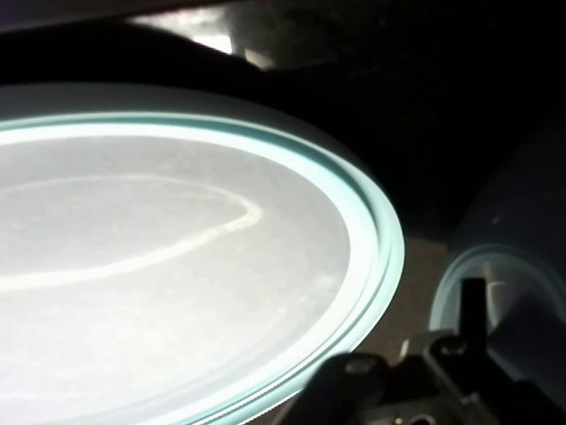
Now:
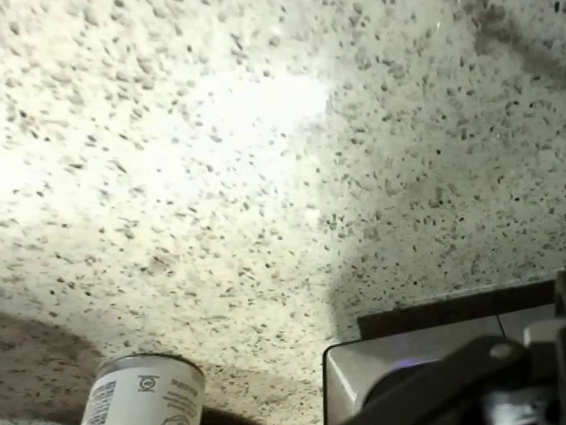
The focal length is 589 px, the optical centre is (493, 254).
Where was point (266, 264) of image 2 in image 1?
out of view
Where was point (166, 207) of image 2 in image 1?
out of view
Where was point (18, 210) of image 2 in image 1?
out of view
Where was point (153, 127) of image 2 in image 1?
out of view
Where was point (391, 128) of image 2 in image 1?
out of view
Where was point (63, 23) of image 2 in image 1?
out of view
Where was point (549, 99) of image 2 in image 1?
out of view
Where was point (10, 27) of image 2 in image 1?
out of view
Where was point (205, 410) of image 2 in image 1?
out of view
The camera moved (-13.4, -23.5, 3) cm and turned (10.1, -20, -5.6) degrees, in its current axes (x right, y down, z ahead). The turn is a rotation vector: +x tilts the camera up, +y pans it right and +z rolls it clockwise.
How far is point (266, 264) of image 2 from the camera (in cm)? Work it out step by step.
Same point in image 1: out of view, so can't triangulate
Depth ≈ 26.8 cm
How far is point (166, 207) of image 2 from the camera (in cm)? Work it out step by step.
Same point in image 1: out of view, so can't triangulate
Depth ≈ 23.5 cm
